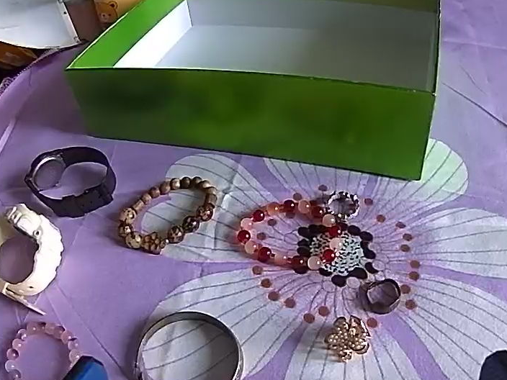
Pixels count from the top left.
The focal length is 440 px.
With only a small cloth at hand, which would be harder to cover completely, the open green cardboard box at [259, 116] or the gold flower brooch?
The open green cardboard box
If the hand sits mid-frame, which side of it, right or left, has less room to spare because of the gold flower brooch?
Right
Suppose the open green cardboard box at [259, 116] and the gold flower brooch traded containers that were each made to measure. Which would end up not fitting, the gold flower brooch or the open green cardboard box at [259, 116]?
The open green cardboard box
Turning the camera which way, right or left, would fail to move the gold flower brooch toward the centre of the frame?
Left
